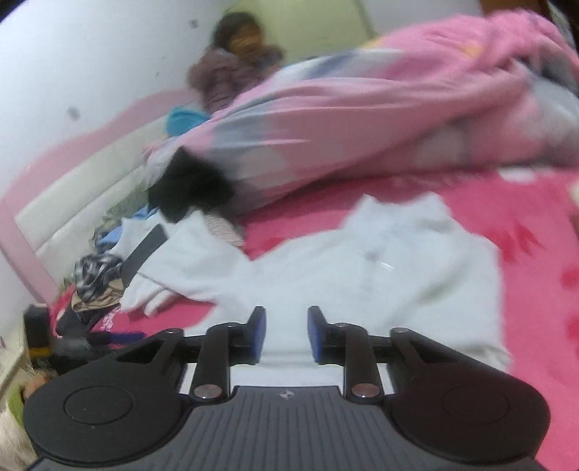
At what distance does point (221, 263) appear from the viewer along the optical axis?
0.543 meters

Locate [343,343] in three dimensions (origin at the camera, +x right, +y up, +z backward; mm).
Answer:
(21, -35, -94)

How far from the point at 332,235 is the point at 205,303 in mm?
285

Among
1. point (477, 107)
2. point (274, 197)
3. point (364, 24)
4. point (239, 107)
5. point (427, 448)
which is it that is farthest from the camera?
point (364, 24)

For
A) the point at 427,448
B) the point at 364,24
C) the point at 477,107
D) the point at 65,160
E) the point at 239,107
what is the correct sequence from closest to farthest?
the point at 427,448 < the point at 477,107 < the point at 239,107 < the point at 65,160 < the point at 364,24

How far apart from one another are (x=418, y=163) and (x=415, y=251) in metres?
0.268

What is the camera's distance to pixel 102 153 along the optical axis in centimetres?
110.1

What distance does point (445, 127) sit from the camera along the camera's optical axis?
47.4 centimetres

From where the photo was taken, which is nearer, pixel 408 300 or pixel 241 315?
pixel 408 300

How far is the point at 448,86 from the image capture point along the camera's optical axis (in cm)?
36.8

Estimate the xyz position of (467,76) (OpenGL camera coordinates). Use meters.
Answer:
(0.354, 0.338, -0.363)

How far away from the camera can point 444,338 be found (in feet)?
0.861

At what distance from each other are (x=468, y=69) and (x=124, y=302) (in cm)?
90.9

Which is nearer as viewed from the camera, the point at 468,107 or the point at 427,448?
the point at 427,448

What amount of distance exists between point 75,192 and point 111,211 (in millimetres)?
229

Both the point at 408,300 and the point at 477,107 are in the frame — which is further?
the point at 477,107

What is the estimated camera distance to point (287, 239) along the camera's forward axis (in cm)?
58.5

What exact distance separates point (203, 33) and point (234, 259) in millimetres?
2152

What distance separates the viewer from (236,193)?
652 millimetres

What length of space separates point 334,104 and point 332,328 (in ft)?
1.467

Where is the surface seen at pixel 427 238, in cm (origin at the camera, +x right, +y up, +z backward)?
(22.9, 1.7, -40.4)

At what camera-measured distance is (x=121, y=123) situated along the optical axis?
1.201 m

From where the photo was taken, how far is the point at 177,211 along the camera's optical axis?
2.051 ft
